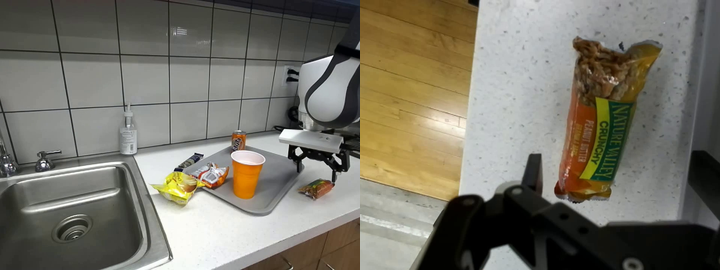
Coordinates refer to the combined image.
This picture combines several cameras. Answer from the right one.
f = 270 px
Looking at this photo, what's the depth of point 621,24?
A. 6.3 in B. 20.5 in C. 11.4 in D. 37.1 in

A

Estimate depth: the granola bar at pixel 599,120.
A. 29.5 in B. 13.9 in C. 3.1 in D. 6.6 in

D

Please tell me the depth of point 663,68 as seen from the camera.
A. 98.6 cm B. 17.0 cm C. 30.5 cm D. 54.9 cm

B

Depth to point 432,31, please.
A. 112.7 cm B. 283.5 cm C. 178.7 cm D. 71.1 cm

A

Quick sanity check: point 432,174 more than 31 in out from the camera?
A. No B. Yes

B

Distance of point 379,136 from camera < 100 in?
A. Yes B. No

A

